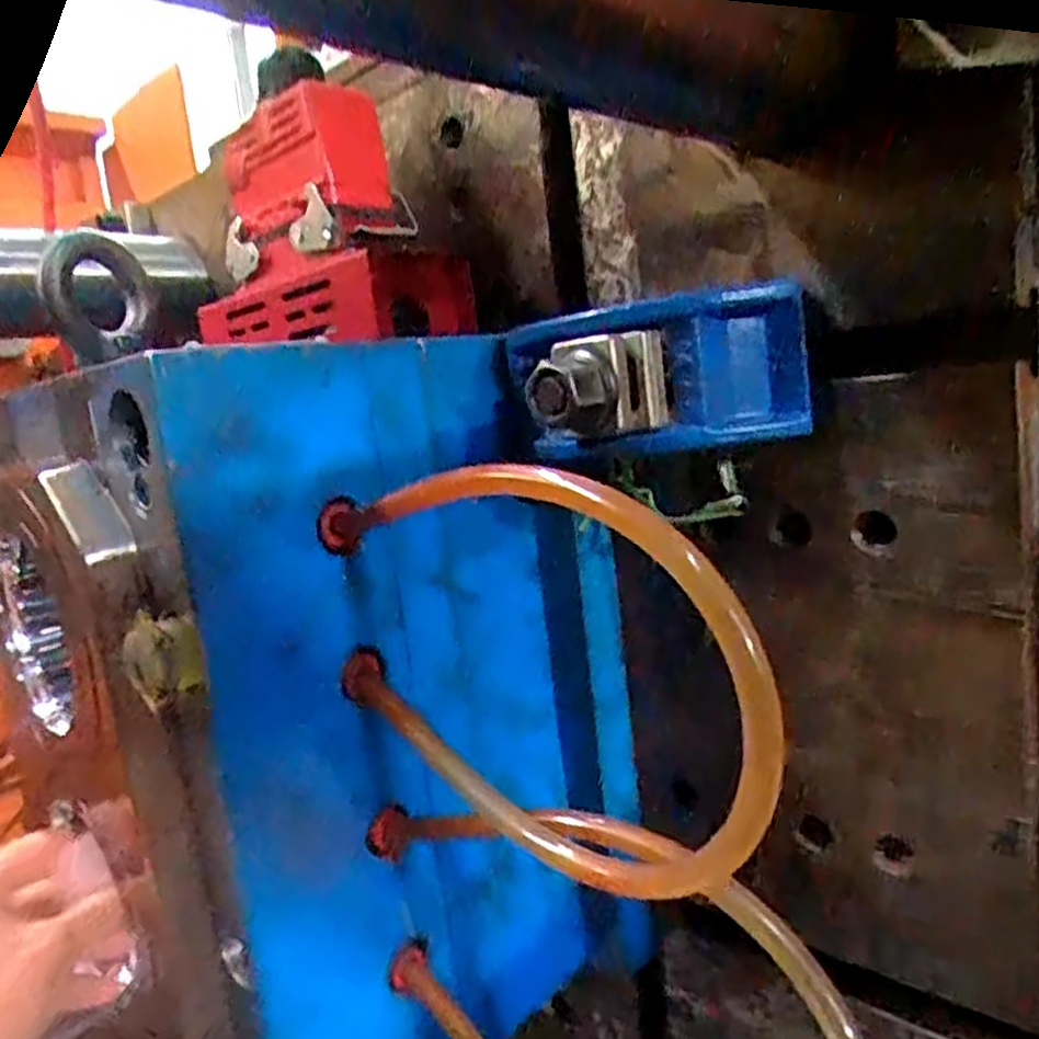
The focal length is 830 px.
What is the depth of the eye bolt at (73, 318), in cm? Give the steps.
Endpoints: (87, 229), (87, 367)
Physical size: about 6.3 cm
Size in the image = 367 - 229 = 138 px
Distance from the camera = focal length * physical size / size in the image = 830 * 6.3 / 138 = 37.9 cm
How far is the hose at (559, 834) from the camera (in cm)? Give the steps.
Endpoints: (387, 494), (754, 852)
Physical size: about 17.1 cm
Size in the image = sqrt((754 - 387)^2 + (852 - 494)^2) = 513 px
Distance from the camera = focal length * physical size / size in the image = 830 * 17.1 / 513 = 27.7 cm
